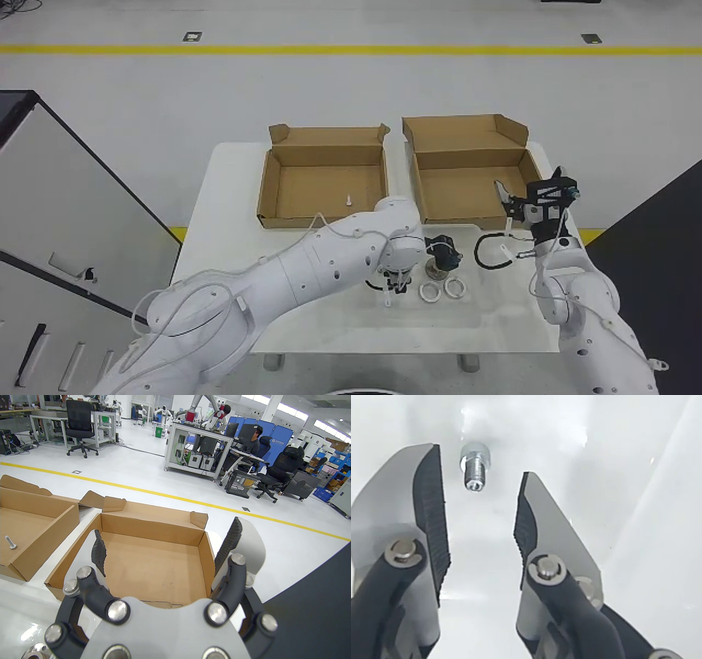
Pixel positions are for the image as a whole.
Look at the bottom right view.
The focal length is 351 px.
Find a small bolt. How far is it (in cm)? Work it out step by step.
Pixel: (472, 463)
Endpoints: (475, 442), (475, 492)
Size in pixels = 492 - 442 = 50 px
Real size ~ 2.0 cm
Depth = focal length * real size / size in pixels = 351 * 2.0 / 50 = 14.0 cm
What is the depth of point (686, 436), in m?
0.138
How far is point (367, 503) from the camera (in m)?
0.103
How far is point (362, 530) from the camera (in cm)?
10.0
